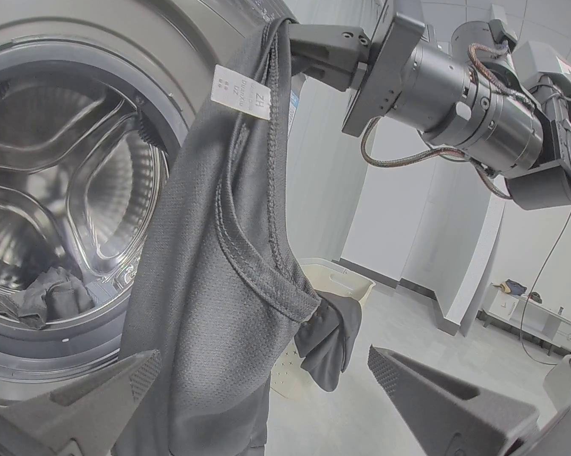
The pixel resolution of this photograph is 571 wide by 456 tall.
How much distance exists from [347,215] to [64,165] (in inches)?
86.69

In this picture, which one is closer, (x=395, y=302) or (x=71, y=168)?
(x=71, y=168)

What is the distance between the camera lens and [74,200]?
308mm

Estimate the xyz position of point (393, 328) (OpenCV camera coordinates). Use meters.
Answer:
(0.670, 0.604, 1.211)

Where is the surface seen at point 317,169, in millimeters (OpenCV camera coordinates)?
(213, -385, 1434)

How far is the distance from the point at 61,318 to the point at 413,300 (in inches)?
94.71

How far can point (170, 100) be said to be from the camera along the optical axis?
178 millimetres

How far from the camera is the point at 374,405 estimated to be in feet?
1.791

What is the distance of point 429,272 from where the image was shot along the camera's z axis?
2.206 meters

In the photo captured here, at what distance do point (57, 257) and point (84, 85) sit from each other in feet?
1.153

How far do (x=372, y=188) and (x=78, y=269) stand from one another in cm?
246.1

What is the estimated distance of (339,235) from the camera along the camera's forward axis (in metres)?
2.213

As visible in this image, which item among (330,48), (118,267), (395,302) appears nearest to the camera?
(330,48)

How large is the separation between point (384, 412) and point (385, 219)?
6.517ft

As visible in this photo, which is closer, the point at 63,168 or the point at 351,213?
the point at 63,168

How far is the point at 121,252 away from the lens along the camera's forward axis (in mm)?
440

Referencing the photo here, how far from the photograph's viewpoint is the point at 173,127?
7.53 inches

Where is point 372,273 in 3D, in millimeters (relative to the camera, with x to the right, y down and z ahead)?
(946, 485, 2301)

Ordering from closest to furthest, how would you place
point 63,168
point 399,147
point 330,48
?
1. point 330,48
2. point 63,168
3. point 399,147

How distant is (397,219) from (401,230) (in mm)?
127

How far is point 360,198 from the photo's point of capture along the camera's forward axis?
7.830 ft

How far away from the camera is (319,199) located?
1586 mm
